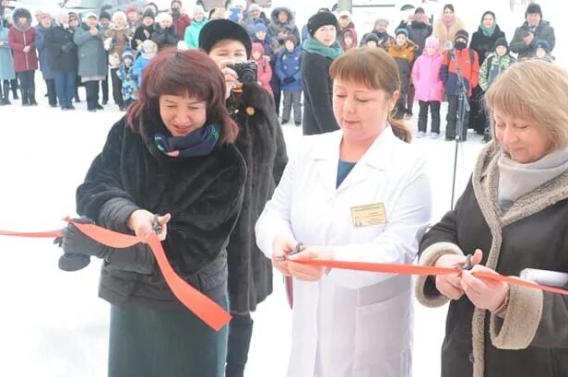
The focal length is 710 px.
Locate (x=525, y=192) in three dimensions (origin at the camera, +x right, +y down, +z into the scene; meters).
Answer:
(0.70, 0.01, 2.03)

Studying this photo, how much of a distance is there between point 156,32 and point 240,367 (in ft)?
35.0

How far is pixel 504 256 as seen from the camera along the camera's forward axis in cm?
204

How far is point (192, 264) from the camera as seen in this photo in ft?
8.55

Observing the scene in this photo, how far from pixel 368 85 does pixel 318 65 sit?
4.05 m

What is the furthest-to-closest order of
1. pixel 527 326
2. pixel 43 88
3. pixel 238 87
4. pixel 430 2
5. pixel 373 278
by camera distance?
pixel 430 2 → pixel 43 88 → pixel 238 87 → pixel 373 278 → pixel 527 326

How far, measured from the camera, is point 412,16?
42.0ft

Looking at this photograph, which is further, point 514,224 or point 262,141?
point 262,141

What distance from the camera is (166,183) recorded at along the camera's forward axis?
2.61m

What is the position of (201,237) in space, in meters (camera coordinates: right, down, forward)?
(-0.30, 0.18, 2.60)

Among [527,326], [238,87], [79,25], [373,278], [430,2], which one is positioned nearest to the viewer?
[527,326]

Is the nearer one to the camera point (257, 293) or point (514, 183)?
point (514, 183)

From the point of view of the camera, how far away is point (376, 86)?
2465 mm

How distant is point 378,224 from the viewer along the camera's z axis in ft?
7.94

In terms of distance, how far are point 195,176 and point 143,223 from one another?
0.30m

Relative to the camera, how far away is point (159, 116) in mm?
2581

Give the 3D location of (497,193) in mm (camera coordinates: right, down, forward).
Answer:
(643, 14, 2117)

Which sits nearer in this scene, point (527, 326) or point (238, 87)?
point (527, 326)

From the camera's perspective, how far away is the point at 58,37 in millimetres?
14354

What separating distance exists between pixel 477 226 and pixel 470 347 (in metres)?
0.38

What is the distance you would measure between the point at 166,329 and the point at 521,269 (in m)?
1.31

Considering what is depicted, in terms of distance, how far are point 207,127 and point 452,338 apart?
112 cm

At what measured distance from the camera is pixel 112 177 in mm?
2654
